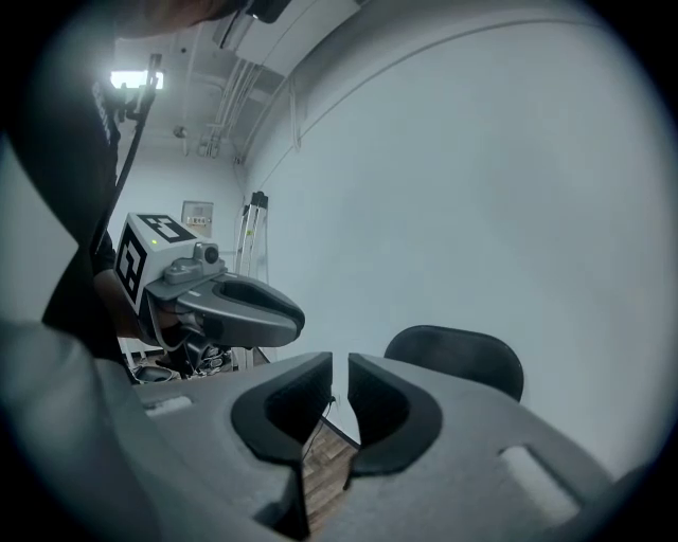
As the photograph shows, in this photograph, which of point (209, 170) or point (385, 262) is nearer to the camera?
point (385, 262)

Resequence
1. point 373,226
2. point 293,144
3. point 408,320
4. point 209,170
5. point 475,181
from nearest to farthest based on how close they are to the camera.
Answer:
point 475,181 < point 408,320 < point 373,226 < point 293,144 < point 209,170

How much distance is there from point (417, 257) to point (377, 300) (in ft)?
0.72

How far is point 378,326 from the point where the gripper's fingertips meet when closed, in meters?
0.54

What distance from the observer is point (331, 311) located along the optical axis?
2.590 ft

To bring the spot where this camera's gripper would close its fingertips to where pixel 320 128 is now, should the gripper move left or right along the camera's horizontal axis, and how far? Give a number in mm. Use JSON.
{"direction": "left", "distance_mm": 114}

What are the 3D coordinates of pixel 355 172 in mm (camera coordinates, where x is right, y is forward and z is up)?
(73, 650, 453)

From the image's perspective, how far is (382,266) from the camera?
0.58 meters

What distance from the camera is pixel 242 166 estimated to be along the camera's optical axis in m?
2.32

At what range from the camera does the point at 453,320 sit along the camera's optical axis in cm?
40.3

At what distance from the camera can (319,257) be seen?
0.85 meters

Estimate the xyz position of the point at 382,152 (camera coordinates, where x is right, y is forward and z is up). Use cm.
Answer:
(17.4, 53.9, 47.7)

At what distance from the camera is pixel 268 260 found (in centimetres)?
138.8

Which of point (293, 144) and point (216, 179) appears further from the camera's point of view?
point (216, 179)

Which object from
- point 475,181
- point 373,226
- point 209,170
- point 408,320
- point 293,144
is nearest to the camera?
point 475,181

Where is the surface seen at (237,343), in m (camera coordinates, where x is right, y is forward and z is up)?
(-0.075, 0.102, -0.053)

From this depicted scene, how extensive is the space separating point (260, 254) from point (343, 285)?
3.877 feet

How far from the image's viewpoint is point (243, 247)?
1.33 m

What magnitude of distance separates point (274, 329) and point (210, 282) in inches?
3.27

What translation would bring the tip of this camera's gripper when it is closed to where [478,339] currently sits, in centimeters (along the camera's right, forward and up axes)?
(38.2, 22.6, -12.7)

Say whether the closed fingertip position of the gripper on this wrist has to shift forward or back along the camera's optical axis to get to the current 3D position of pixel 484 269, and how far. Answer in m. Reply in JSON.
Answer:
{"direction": "forward", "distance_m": 0.233}

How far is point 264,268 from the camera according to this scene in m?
1.46

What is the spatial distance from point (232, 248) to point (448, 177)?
2.74 metres

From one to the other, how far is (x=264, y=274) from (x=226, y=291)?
4.743 feet

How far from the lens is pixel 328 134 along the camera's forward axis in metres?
0.77

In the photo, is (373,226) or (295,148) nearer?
(373,226)

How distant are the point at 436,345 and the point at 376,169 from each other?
0.67m
